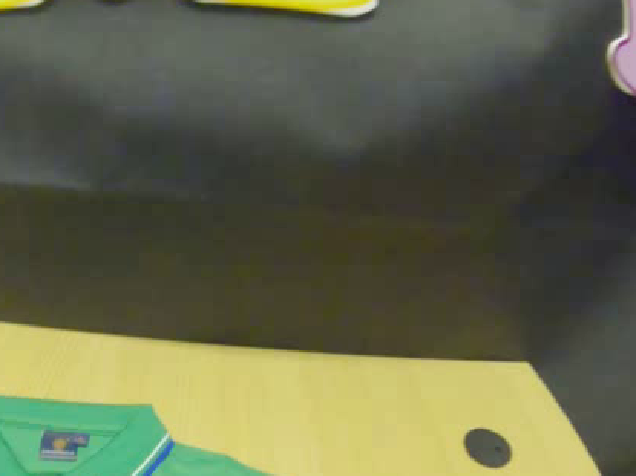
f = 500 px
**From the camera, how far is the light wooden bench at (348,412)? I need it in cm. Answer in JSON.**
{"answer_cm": 42}

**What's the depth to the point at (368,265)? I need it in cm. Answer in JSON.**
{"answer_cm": 44}

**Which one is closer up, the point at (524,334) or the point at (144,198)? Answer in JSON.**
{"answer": "point at (144,198)"}

